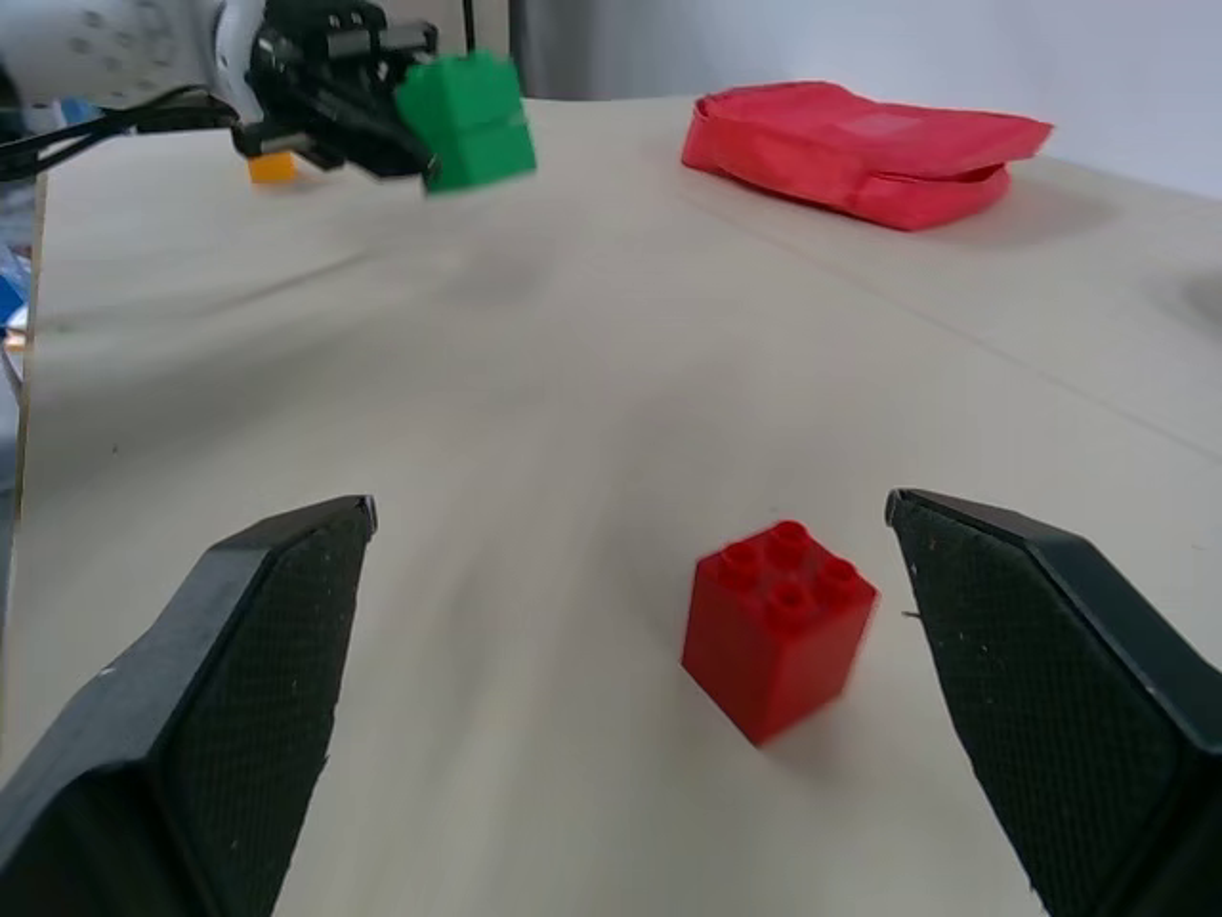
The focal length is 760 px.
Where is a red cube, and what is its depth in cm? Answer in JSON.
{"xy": [781, 627], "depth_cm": 16.1}
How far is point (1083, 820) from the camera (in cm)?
6.5
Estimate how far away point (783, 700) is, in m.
0.170
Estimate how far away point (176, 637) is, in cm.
6.3
